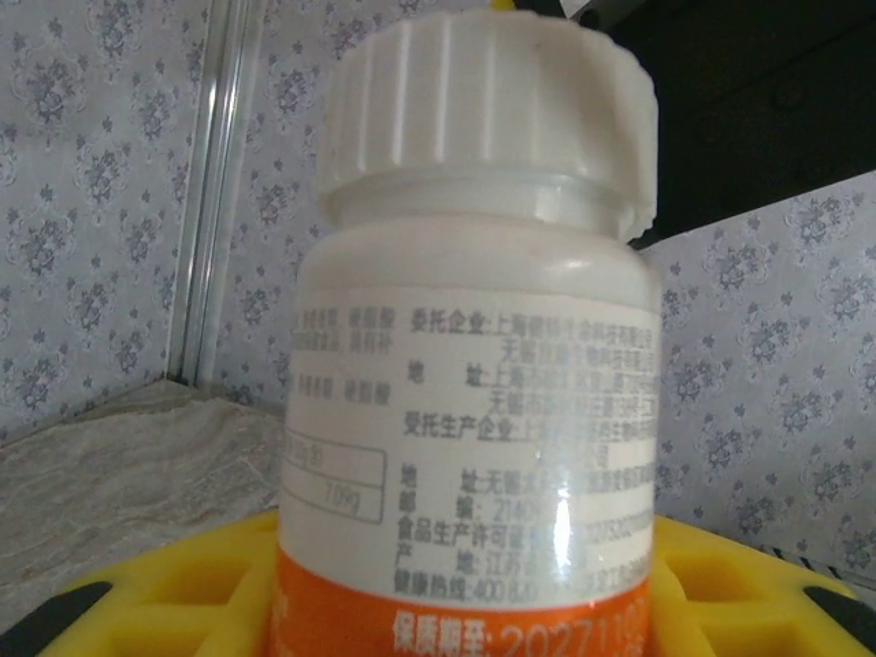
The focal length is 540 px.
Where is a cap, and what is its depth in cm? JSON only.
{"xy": [522, 95], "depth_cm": 6.3}
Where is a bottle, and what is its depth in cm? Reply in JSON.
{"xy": [467, 498], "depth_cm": 5.6}
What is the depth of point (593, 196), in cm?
6.7
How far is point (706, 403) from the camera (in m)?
0.59
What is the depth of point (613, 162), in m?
0.07
